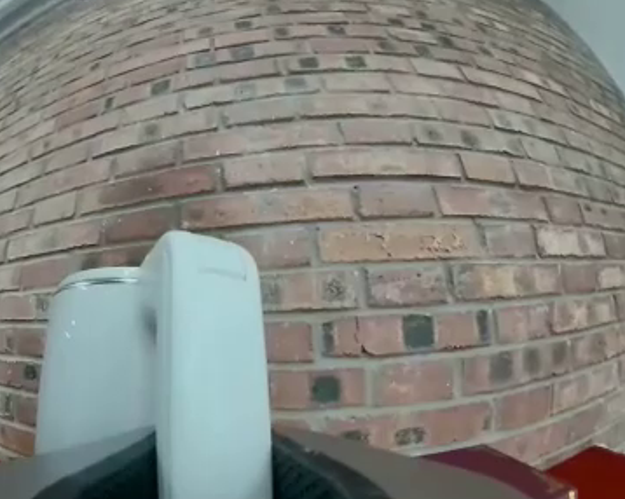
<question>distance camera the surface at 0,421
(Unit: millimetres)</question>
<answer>Around 170 mm.</answer>
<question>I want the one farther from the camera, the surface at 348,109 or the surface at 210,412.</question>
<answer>The surface at 348,109.</answer>
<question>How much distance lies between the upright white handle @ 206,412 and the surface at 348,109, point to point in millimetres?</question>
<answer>Around 467 mm.</answer>
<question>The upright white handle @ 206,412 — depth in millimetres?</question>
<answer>Around 73 mm.</answer>
